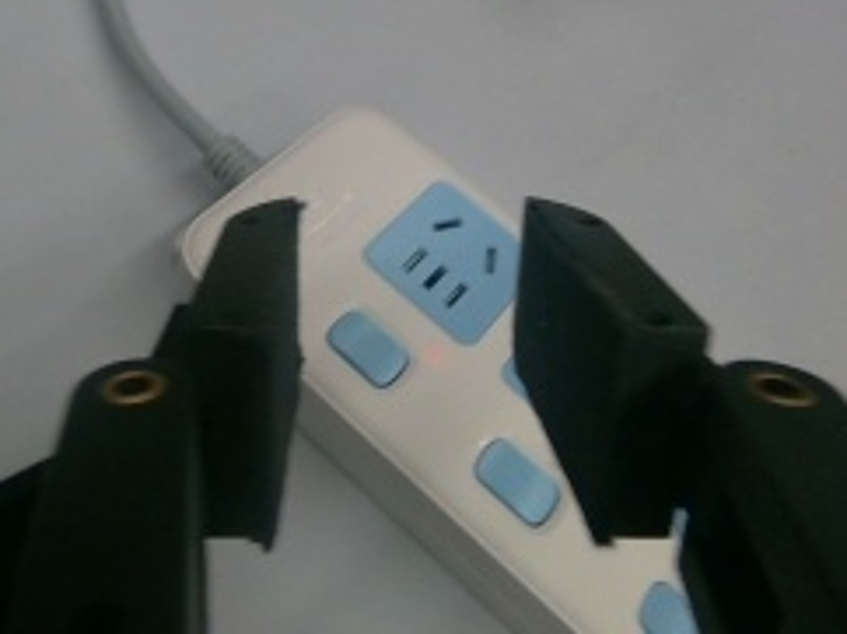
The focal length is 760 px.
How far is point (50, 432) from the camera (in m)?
0.174
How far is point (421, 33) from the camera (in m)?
0.264
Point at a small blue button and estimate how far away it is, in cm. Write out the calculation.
Location: (509, 474)
Opposite edges: (485, 453), (551, 511)
Size in the image = √((551 - 485)² + (511 - 453)²) = 88 px
Physical size ≈ 1.8 cm
Depth = focal length · physical size / size in the image = 760 · 1.8 / 88 = 15.5 cm
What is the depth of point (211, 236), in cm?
17.5
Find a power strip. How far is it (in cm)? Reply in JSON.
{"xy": [418, 415], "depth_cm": 16.3}
